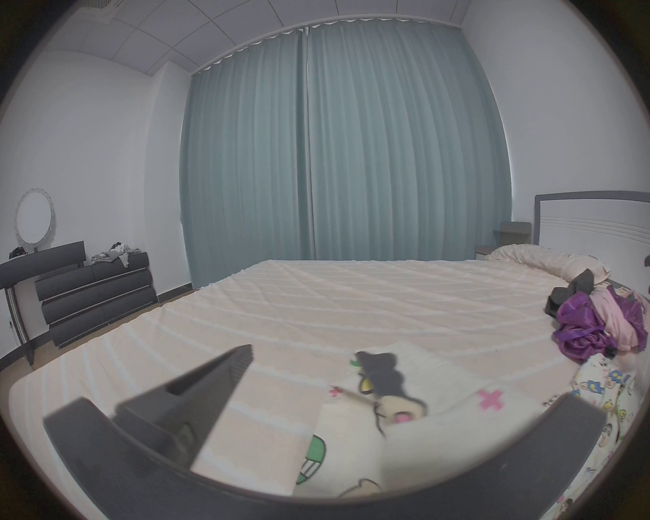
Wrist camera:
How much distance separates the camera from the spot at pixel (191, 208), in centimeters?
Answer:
160.1
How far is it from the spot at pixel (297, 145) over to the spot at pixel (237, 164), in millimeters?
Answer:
594
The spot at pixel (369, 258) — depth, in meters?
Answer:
1.327
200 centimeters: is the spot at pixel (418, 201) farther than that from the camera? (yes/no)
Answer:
No
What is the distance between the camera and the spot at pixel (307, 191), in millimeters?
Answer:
1317
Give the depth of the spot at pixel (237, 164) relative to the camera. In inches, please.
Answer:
54.9
